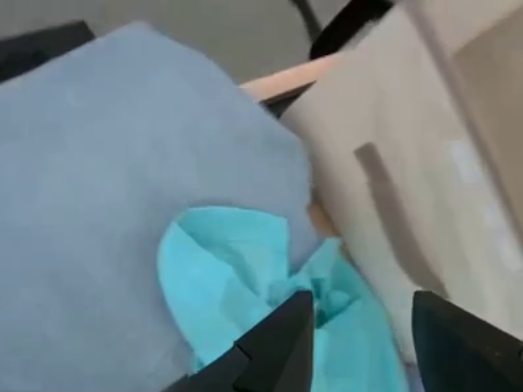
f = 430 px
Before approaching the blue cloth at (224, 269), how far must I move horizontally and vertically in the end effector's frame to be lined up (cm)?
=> left 8.0, then down 7.4
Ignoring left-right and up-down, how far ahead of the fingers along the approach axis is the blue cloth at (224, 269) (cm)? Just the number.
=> 18.5
